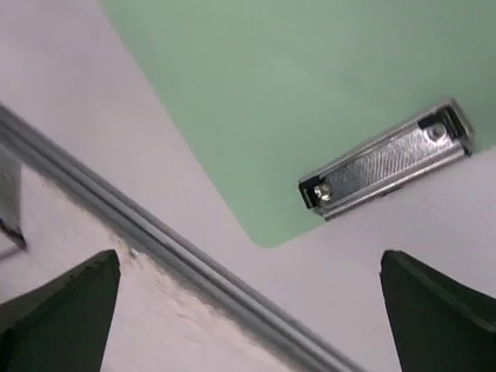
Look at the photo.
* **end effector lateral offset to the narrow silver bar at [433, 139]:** Right: 4 inches
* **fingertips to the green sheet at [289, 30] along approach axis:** 6 inches
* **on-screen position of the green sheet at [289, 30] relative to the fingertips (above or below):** Above
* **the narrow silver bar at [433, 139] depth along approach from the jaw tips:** 3 inches
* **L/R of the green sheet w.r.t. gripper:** Right
